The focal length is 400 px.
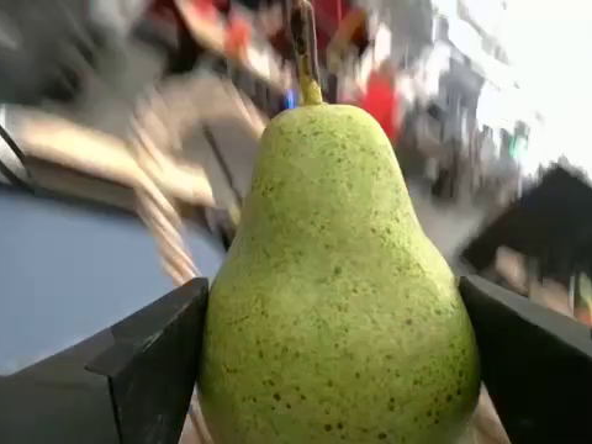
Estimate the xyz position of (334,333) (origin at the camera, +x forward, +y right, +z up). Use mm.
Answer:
(80, 8, -22)

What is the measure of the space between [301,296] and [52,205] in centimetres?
45.6

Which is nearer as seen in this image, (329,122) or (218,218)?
(329,122)

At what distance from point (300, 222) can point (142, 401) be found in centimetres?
4.8

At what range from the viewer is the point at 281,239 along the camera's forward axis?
0.092 m

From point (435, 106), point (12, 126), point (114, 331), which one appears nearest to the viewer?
point (114, 331)

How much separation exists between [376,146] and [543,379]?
6.3cm

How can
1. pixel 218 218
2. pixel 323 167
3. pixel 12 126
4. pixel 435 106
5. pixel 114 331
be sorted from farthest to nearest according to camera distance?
pixel 435 106 > pixel 218 218 > pixel 12 126 > pixel 323 167 > pixel 114 331

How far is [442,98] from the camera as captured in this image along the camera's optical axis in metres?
3.345

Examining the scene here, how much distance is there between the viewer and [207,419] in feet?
0.290

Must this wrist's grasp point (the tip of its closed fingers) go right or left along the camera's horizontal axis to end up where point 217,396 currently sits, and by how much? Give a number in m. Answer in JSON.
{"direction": "left", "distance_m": 0.027}

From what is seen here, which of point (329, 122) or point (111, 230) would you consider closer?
point (329, 122)

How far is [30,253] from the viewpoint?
0.385 metres

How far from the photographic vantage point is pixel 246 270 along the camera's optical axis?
0.093 metres

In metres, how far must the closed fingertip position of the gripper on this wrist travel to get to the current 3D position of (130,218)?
0.461

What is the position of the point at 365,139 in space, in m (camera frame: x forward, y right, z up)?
(0.102, 0.018, 0.021)

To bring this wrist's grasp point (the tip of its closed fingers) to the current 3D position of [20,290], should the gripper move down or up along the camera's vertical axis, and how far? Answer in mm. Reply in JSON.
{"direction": "down", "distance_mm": 42}

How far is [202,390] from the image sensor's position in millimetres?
90

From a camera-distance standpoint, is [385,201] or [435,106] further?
[435,106]

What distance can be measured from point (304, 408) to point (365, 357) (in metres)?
0.016

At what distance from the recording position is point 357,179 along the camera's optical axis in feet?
0.313

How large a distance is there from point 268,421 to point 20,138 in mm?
499

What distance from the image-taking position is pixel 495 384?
0.087 m

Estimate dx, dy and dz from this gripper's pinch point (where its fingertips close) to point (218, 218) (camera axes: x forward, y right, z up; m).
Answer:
(0.523, -0.132, 0.024)

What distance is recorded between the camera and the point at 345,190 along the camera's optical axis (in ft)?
0.307

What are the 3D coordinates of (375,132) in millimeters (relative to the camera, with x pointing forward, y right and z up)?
(107, 21, 24)
